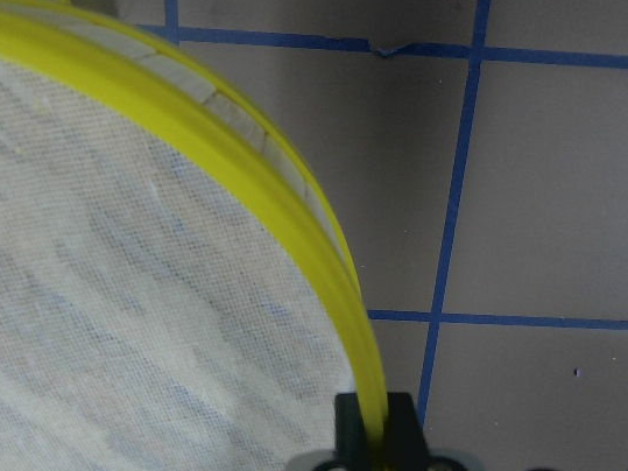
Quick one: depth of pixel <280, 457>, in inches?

7 in

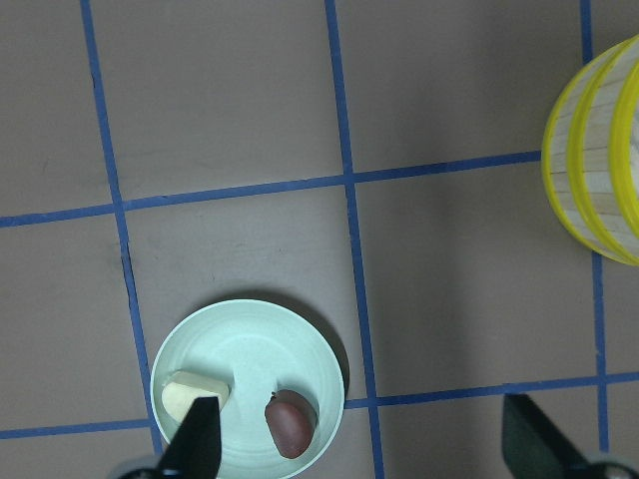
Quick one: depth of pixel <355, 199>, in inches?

19 in

